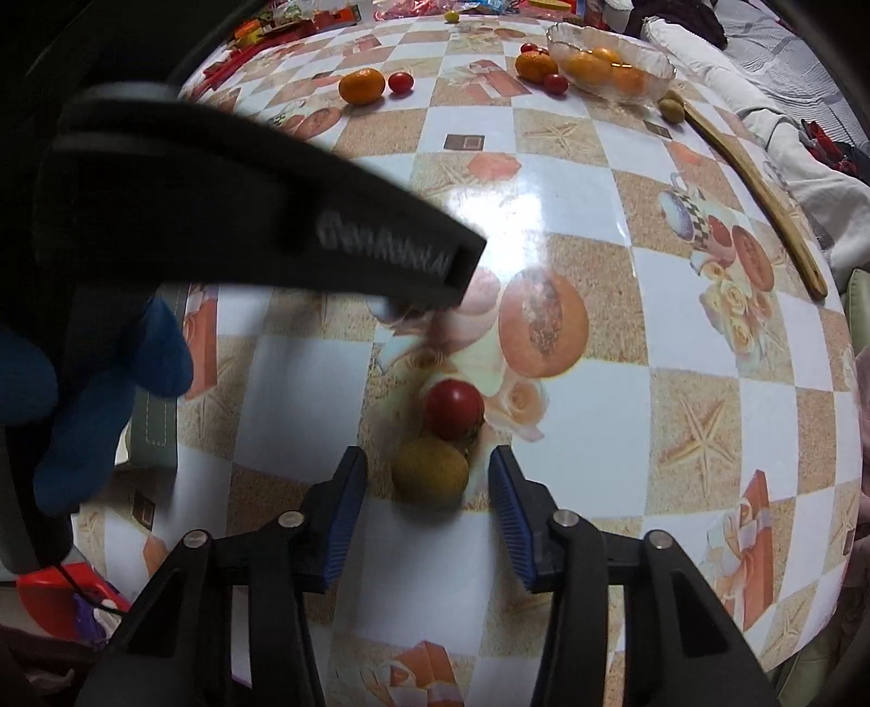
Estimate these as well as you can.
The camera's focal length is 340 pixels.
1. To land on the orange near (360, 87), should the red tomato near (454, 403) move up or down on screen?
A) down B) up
B) up
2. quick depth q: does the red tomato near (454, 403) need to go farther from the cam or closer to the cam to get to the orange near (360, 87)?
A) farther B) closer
A) farther
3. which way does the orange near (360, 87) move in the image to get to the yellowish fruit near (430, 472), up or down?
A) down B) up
A) down
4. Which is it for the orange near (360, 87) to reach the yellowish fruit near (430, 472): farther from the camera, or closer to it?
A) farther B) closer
B) closer
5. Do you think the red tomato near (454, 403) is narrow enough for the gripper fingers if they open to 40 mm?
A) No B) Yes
B) Yes
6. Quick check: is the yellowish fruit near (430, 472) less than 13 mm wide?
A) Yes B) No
B) No
